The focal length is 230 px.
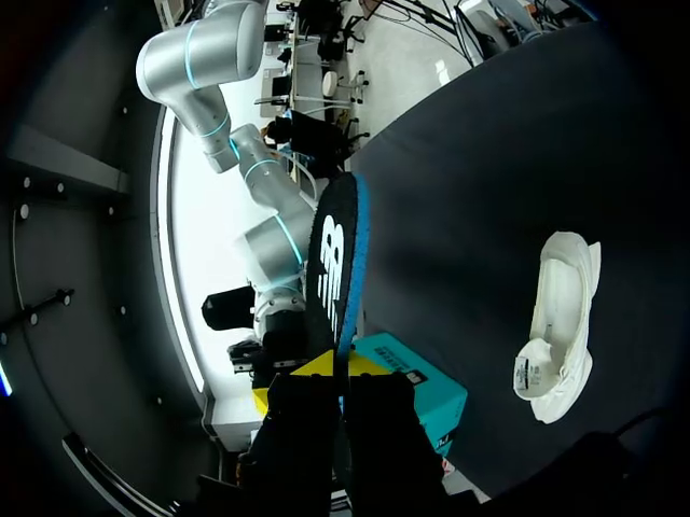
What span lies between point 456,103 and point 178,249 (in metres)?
3.409

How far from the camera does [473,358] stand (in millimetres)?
399

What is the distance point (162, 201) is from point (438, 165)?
122.71 inches

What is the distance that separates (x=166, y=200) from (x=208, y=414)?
3260 millimetres

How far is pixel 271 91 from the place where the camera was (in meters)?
2.568

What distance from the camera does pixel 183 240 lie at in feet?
8.554

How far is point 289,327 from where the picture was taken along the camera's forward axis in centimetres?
24.8

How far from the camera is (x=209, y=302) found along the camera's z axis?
1.971 m

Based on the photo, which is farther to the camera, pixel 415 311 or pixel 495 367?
pixel 415 311

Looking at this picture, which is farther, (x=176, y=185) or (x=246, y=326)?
(x=176, y=185)

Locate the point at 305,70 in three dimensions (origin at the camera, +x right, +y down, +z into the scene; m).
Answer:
(-0.630, -3.253, 2.751)

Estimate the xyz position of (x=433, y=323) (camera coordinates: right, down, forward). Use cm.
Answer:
(22.7, 14.9, 52.6)

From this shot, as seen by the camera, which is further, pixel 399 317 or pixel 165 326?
pixel 165 326

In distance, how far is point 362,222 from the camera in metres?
0.100

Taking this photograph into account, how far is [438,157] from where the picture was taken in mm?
433

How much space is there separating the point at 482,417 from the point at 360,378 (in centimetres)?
50.3

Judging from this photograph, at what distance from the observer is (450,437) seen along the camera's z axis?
1.378ft

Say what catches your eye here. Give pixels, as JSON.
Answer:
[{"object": "insole", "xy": [335, 270]}]
